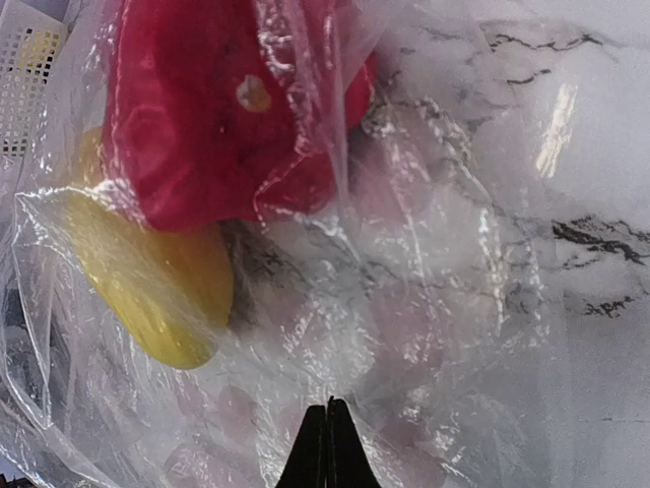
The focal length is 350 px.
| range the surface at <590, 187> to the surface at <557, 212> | 11 mm |
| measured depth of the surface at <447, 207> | 84 mm |
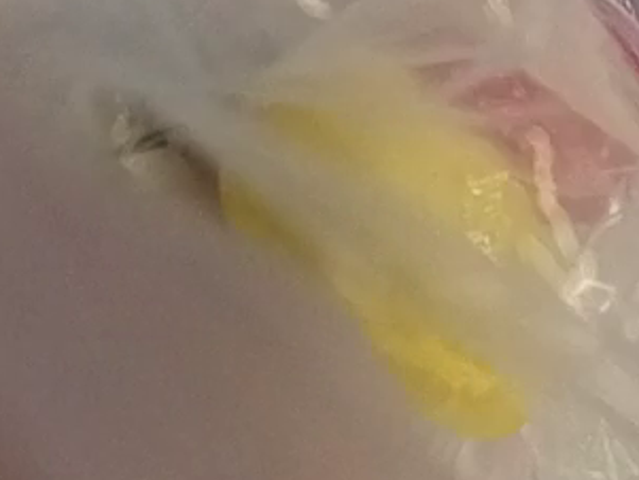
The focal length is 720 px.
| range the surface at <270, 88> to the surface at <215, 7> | 22 mm |
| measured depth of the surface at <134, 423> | 121 mm |
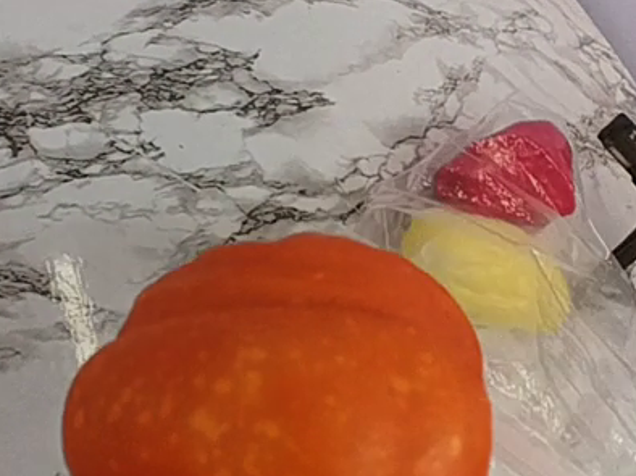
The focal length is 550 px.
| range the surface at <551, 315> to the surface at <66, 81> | 304 mm |
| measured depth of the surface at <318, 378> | 59 mm |
